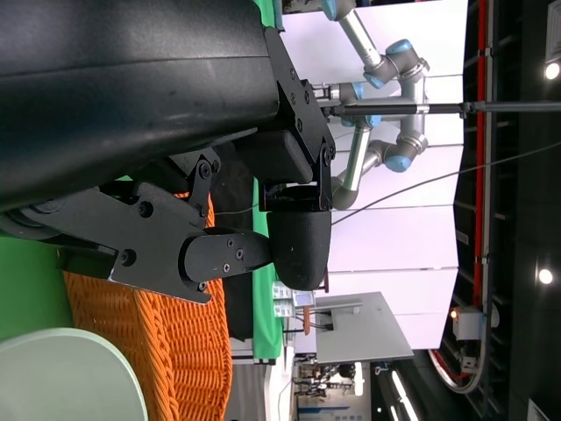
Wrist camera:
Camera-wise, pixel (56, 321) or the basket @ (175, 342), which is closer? pixel (56, 321)
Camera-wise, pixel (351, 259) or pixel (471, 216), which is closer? pixel (351, 259)
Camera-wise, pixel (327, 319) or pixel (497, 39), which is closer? pixel (327, 319)
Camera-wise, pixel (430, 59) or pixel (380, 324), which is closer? pixel (380, 324)
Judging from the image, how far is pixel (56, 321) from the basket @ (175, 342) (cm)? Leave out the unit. 18
